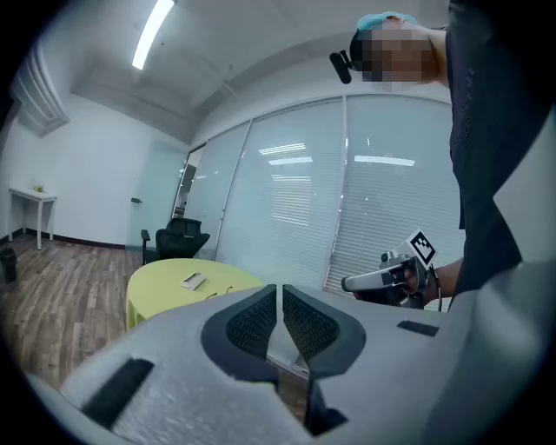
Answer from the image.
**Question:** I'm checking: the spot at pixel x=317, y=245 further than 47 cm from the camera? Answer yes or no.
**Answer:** Yes

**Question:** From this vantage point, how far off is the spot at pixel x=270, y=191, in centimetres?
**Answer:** 108.7 cm

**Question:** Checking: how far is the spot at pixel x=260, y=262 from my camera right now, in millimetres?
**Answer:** 1024 mm

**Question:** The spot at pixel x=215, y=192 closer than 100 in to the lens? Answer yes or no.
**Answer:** Yes

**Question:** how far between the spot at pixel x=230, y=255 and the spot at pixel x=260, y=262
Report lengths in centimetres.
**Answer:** 36.2 cm

